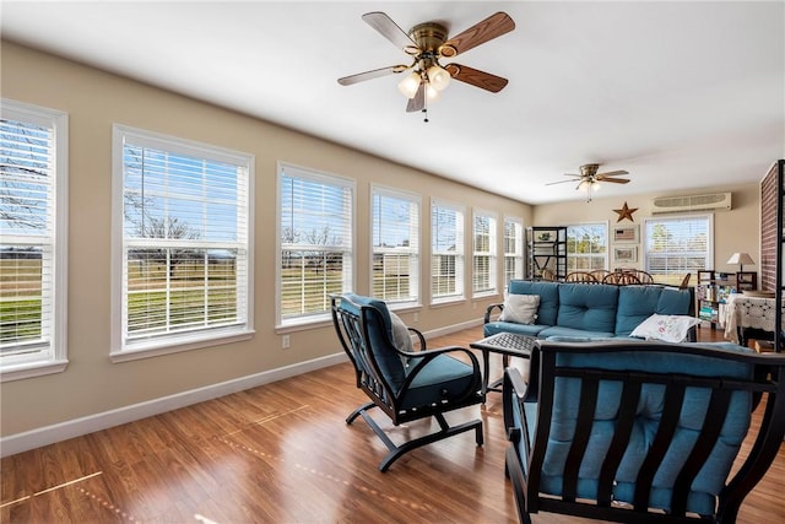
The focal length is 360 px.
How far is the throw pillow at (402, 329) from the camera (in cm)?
250.2
